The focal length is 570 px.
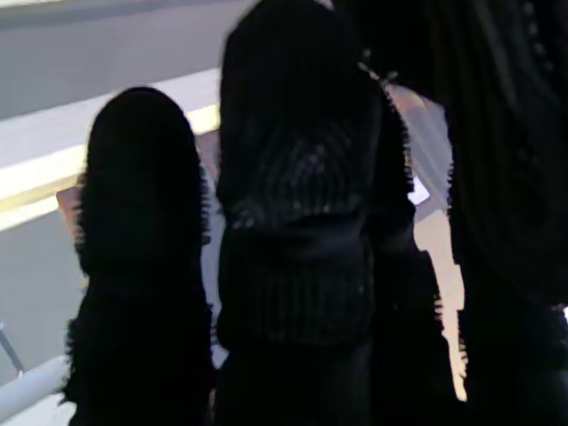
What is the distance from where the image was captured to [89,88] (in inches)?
17.89

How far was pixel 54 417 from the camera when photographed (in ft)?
1.221

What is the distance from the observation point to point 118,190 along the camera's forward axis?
3.95 inches

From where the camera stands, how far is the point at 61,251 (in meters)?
0.406

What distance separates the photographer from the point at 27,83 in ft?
1.424

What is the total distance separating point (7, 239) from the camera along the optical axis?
394 mm

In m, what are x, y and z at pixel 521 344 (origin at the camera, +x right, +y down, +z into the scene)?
(0.051, 0.028, 0.115)

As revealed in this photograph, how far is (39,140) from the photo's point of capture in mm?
424

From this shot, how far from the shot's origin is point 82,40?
1.527ft

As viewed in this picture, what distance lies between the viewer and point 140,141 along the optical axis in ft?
0.323

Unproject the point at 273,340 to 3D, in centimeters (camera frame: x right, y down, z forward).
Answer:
(-0.1, 1.8, 8.1)

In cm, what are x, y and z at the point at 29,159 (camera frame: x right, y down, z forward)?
(-16.8, -3.7, 41.7)
